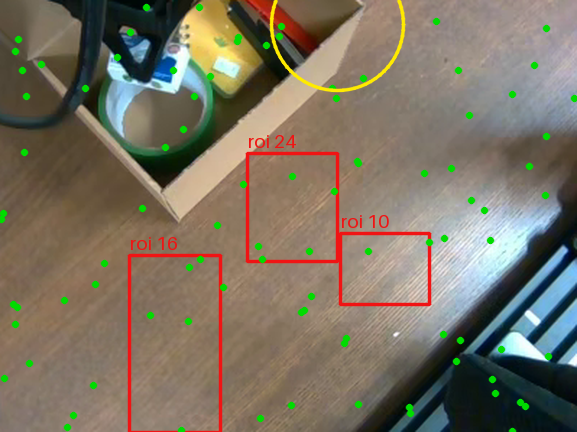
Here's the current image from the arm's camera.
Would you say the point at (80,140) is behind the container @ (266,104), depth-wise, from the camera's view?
yep

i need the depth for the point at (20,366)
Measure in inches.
14.0 in

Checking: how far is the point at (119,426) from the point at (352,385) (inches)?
7.4 in

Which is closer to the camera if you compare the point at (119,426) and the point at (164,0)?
the point at (164,0)

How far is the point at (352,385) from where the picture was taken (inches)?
15.1 in

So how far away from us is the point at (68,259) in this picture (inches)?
14.7 in

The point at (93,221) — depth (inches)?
15.0 in

